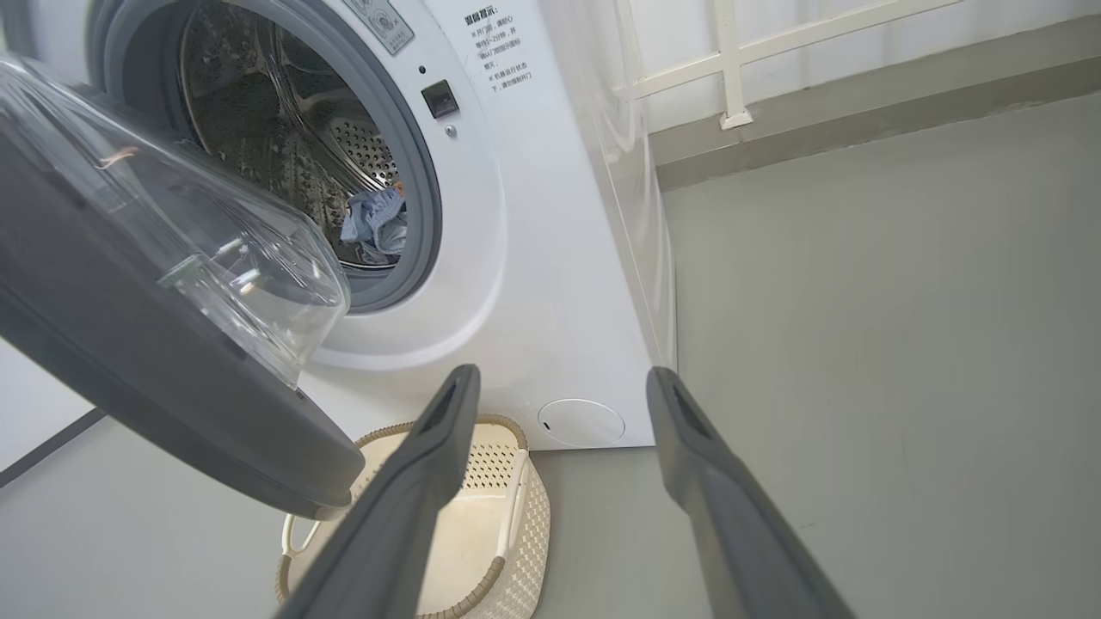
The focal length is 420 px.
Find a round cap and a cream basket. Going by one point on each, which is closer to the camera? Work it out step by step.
Round cap: pixel (580, 421), depth ≈ 48.2 cm
Cream basket: pixel (482, 516), depth ≈ 54.5 cm
Compare the depths: 48.2 < 54.5
Closer to the camera: round cap
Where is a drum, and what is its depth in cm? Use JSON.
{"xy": [363, 144], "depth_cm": 62.6}
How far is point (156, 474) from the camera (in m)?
0.90
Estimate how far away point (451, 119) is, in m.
0.30
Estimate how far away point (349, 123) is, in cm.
60.5
